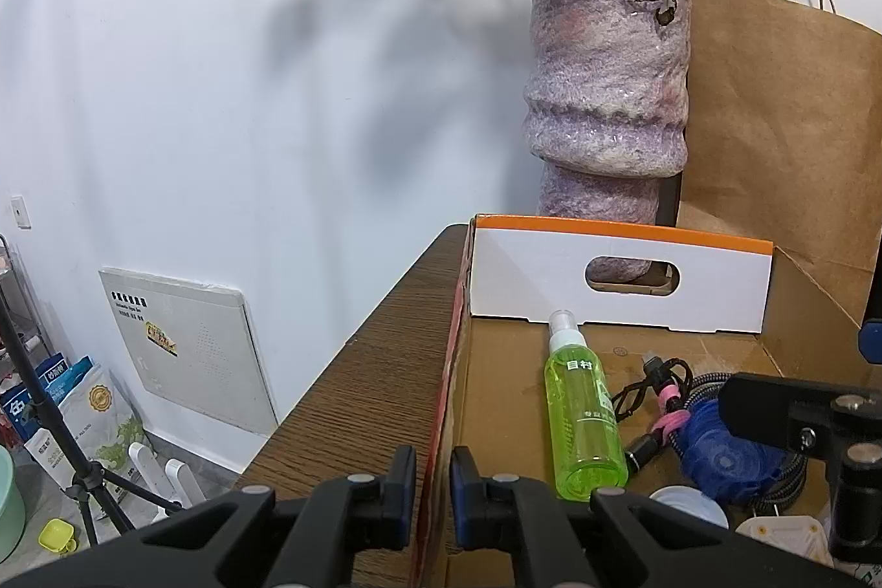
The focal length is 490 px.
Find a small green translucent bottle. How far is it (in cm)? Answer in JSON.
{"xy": [589, 458], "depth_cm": 19.2}
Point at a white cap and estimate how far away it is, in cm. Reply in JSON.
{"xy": [563, 321], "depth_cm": 28.5}
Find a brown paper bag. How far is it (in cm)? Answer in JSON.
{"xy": [790, 88], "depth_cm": 27.1}
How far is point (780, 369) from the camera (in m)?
0.274
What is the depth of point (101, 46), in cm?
53.5
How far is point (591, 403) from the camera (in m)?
0.214
